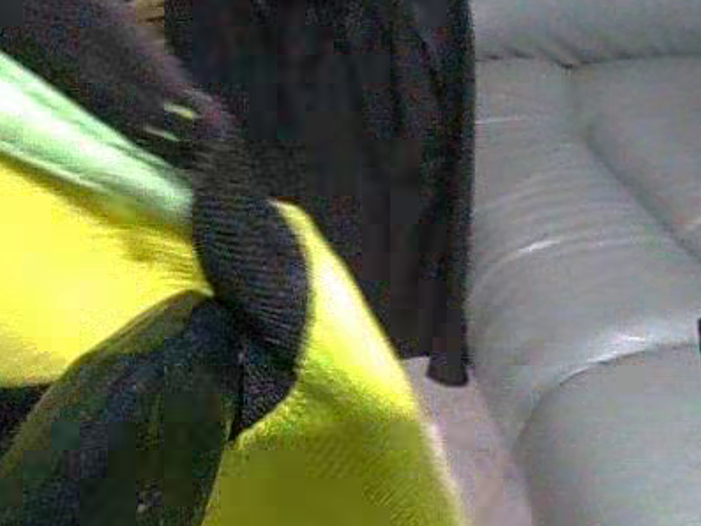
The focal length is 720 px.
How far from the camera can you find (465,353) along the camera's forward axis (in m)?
0.71

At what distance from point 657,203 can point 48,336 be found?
2.342ft

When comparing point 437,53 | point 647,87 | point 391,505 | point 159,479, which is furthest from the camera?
point 647,87

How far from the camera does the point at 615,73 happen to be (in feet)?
2.90

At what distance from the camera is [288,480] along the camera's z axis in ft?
0.35

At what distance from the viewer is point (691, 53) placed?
2.994ft

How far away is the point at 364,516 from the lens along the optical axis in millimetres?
111

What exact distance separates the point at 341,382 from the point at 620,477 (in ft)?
1.40

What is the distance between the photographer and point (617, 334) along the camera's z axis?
0.56 m

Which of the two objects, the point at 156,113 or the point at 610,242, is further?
the point at 610,242

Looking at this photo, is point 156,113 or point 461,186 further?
point 461,186

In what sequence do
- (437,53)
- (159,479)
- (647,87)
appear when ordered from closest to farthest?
(159,479)
(437,53)
(647,87)

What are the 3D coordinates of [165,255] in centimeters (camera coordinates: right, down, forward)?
(-2.4, -0.1, 9.6)

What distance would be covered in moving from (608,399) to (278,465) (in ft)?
1.49

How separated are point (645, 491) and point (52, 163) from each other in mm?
460

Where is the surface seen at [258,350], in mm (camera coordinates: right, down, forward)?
(-12, 12, 98)

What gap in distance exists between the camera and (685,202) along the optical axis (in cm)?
70.1

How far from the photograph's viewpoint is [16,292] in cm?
9.2

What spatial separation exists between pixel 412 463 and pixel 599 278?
0.54 metres

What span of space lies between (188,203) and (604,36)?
93.3 centimetres

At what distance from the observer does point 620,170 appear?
0.77 metres

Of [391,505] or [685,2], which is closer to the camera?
[391,505]

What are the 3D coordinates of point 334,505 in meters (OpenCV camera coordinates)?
(-0.002, 0.038, 0.110)
